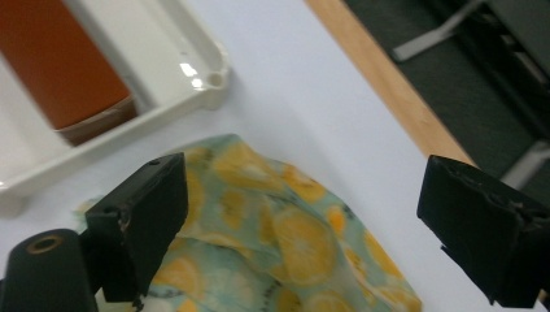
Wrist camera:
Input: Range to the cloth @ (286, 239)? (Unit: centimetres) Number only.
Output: 19.1
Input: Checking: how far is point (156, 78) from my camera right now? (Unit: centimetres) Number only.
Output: 24.5
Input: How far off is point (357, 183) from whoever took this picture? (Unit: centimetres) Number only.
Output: 27.6
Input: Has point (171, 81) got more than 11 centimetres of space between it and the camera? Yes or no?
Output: Yes
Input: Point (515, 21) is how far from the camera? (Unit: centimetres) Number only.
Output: 120.9
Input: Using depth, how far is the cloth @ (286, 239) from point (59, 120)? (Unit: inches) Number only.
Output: 6.1
